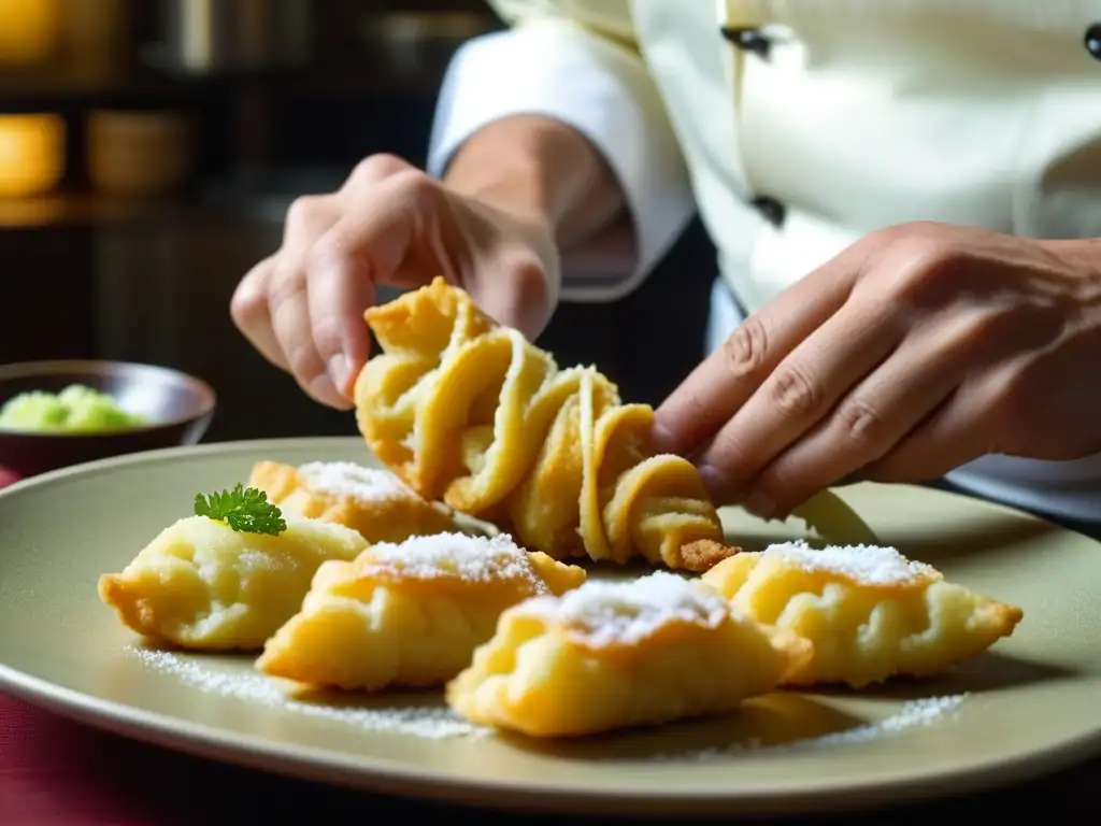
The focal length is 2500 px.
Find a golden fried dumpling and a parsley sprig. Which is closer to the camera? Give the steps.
Golden fried dumpling: pixel (523, 438), depth ≈ 74.7 cm
Parsley sprig: pixel (242, 510), depth ≈ 66.4 cm
Compare the depths: 66.4 < 74.7
Closer: parsley sprig
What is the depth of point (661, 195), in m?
1.117
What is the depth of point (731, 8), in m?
0.958
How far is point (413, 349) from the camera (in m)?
0.769
